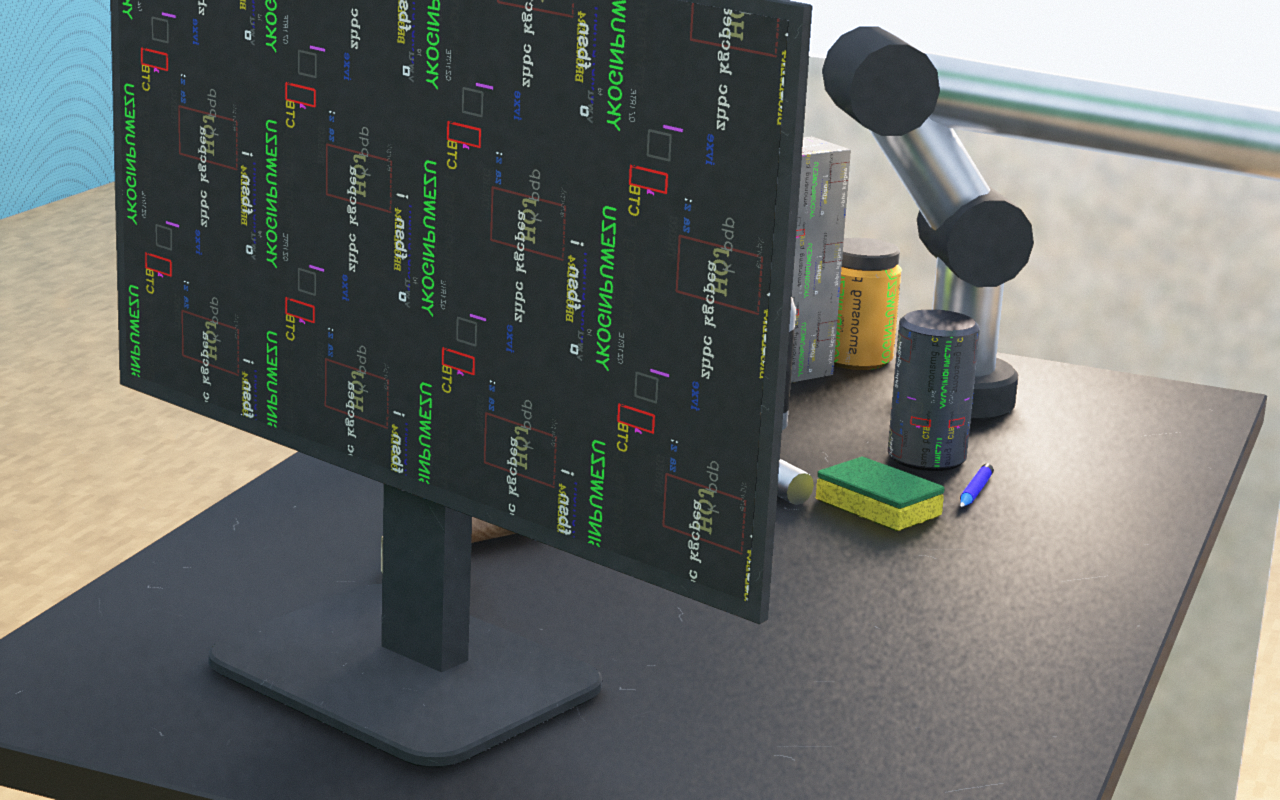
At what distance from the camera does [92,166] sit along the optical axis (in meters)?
6.31

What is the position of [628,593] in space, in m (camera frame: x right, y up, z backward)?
(-0.008, -0.138, -1.661)

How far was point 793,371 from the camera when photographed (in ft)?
6.96

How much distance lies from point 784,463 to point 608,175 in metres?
0.59

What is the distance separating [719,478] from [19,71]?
16.436 feet

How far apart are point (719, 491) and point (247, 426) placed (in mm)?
400

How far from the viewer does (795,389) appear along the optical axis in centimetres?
210.9

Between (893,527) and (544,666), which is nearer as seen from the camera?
(544,666)

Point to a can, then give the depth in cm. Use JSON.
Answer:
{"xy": [933, 389], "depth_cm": 190.0}

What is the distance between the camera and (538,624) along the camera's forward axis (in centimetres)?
160.4

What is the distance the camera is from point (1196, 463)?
1.98 metres

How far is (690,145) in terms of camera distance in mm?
1262

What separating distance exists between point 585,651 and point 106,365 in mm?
3552

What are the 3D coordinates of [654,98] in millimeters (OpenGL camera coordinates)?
(8, 164, -1270)

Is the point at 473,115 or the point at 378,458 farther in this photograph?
the point at 378,458

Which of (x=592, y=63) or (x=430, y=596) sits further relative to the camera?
(x=430, y=596)

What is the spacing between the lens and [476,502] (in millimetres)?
1432

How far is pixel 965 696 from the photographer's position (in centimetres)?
153.0

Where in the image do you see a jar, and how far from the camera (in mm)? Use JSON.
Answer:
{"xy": [867, 304], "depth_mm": 2146}
